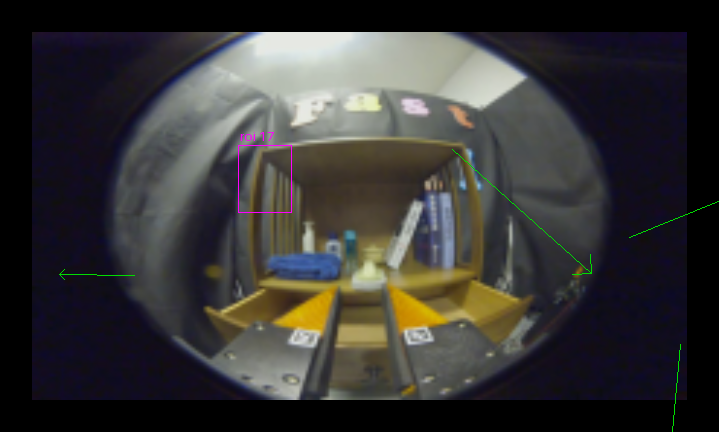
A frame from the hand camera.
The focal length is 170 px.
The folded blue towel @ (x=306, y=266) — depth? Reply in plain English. The picture puts the folded blue towel @ (x=306, y=266) at a depth of 37.9 centimeters.
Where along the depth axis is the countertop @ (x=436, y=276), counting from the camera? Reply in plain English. Looking through the camera, the countertop @ (x=436, y=276) is about 37.2 centimeters away.
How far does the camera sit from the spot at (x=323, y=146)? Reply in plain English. The range from the camera to the spot at (x=323, y=146) is 38.1 centimeters.
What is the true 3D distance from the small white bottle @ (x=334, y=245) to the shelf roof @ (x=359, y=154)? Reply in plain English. A straight line from the small white bottle @ (x=334, y=245) to the shelf roof @ (x=359, y=154) would be 37.0 centimeters long.
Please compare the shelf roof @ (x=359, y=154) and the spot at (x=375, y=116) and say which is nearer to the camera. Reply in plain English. When the shelf roof @ (x=359, y=154) and the spot at (x=375, y=116) are compared by distance to the camera, the closer is the shelf roof @ (x=359, y=154).
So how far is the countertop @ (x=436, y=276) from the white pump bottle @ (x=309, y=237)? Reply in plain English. Taking depth into account, the countertop @ (x=436, y=276) and the white pump bottle @ (x=309, y=237) are 45.2 centimeters apart.
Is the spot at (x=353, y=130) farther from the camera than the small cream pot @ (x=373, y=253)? yes
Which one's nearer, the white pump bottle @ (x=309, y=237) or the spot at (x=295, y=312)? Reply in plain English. Of the white pump bottle @ (x=309, y=237) and the spot at (x=295, y=312), the one in front from the camera's view is the spot at (x=295, y=312).
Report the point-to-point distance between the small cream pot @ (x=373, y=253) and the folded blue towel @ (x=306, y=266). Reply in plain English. The estimated distance from the folded blue towel @ (x=306, y=266) to the small cream pot @ (x=373, y=253) is 25.7 centimeters.
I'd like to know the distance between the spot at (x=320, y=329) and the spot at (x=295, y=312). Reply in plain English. Taking depth into account, the spot at (x=320, y=329) and the spot at (x=295, y=312) are 2.7 centimeters apart.
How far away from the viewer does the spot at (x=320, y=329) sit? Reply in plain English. From the lens, the spot at (x=320, y=329) is about 7.5 centimeters away.
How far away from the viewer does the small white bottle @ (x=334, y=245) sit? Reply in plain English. The small white bottle @ (x=334, y=245) has a depth from the camera of 60.6 centimeters.
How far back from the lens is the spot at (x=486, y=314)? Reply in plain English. Judging by eye, the spot at (x=486, y=314) is 23.5 centimeters from the camera.
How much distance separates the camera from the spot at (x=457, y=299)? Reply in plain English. The depth at the spot at (x=457, y=299) is 36.8 centimeters.
